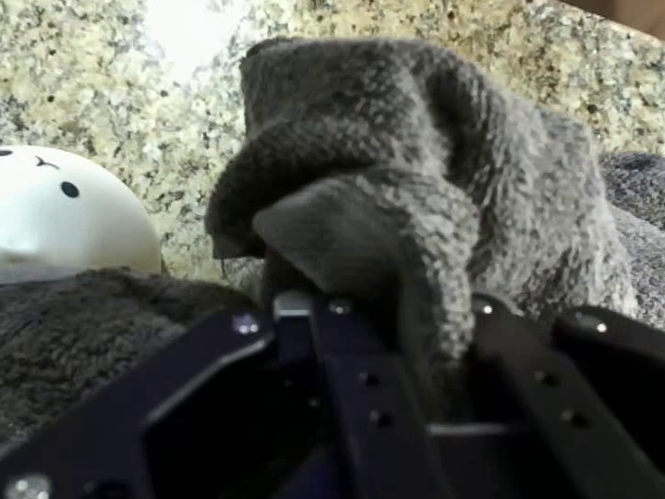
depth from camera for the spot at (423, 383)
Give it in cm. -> 12.3
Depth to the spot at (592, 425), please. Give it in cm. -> 9.5
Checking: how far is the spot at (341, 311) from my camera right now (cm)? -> 12.9
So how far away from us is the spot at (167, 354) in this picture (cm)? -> 11.0
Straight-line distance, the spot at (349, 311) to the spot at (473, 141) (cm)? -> 5.0
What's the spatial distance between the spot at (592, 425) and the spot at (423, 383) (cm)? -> 3.4
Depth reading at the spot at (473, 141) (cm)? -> 15.2
